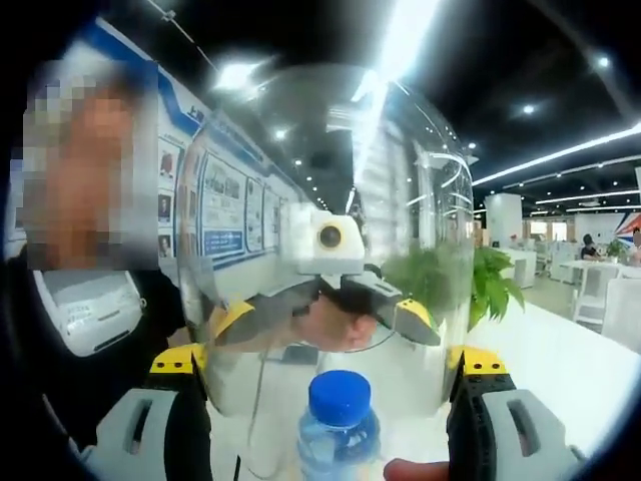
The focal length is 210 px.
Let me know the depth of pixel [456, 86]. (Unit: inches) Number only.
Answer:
63.4
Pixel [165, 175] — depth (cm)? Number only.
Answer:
133.5
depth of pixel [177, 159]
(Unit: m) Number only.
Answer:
1.459
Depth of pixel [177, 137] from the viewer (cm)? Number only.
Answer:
139.4
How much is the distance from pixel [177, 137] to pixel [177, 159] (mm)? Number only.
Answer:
220
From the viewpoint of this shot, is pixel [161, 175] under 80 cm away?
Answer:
no
